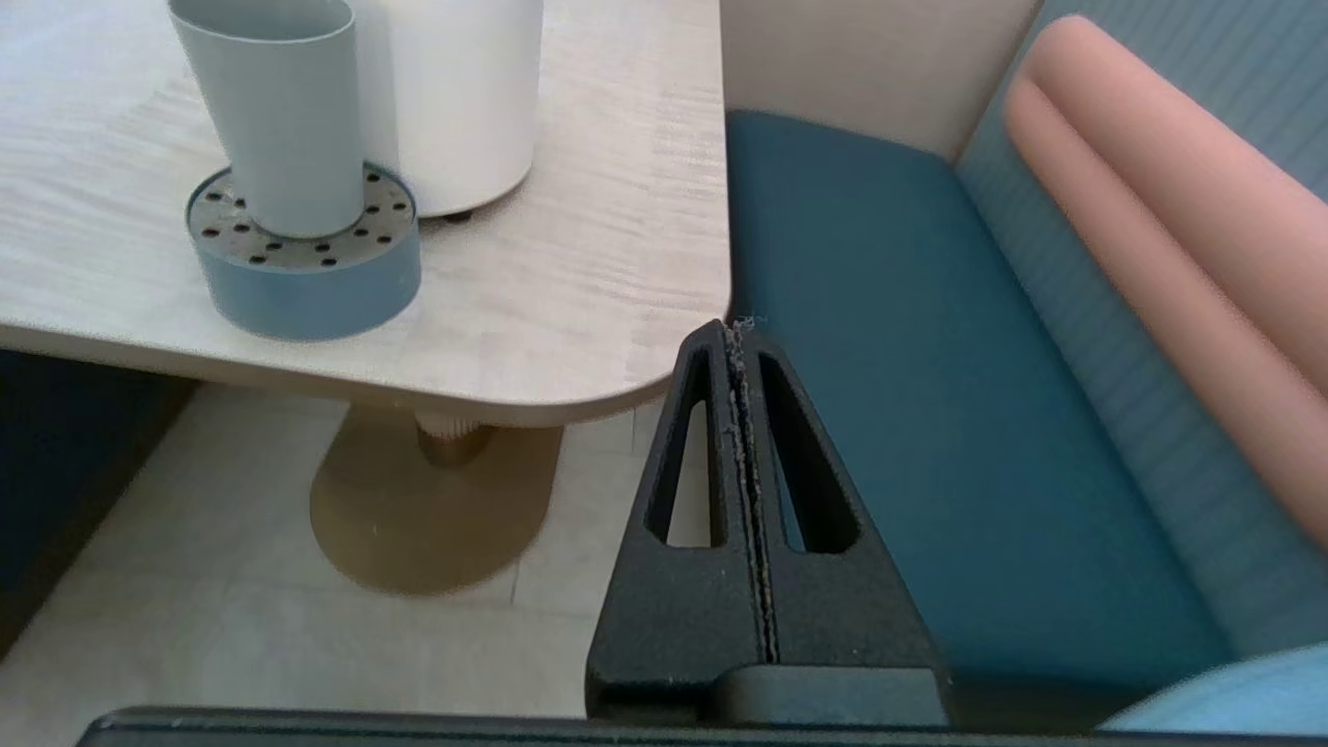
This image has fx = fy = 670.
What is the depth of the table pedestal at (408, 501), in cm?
112.3
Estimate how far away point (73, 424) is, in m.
0.890
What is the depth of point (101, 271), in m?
0.379
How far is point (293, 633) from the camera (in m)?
0.955
